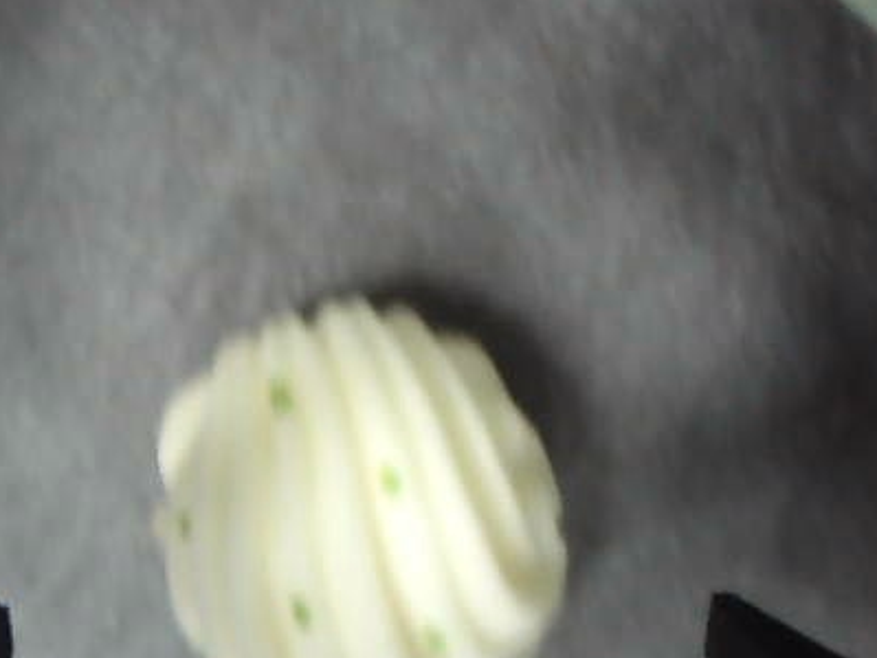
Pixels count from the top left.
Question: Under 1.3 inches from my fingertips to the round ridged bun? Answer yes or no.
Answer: yes

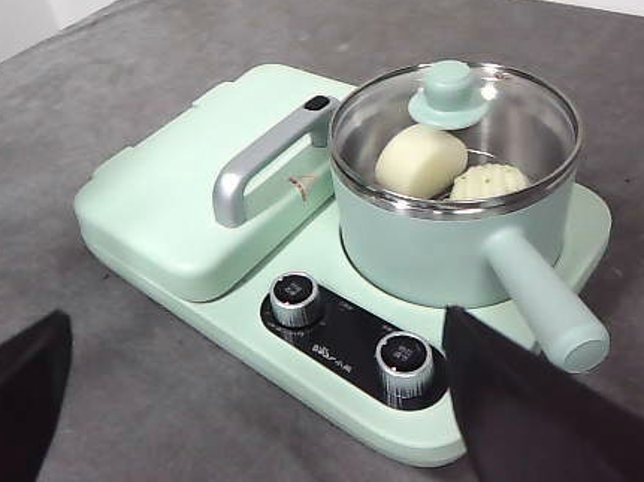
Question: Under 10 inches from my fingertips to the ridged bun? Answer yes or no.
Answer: no

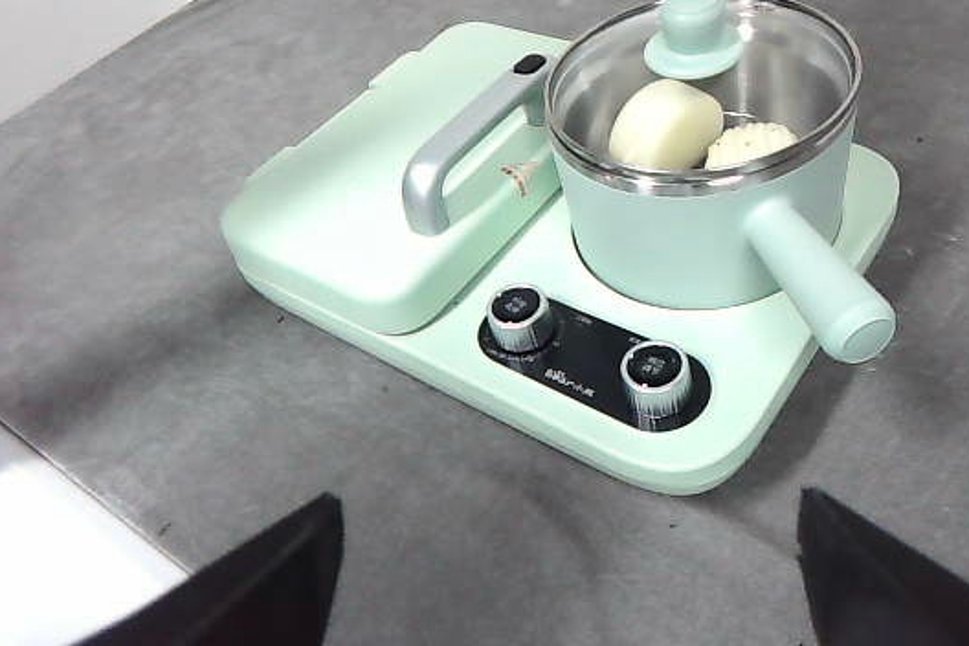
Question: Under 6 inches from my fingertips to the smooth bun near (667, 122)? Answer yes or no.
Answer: no

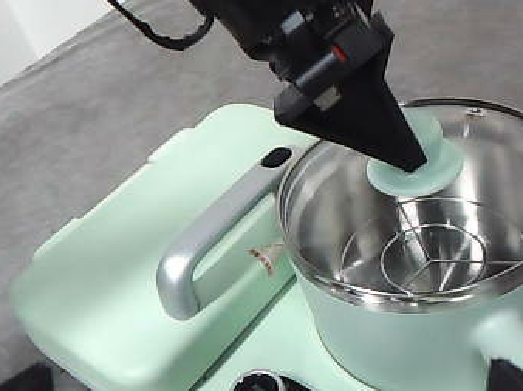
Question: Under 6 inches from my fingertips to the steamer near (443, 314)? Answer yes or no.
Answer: no

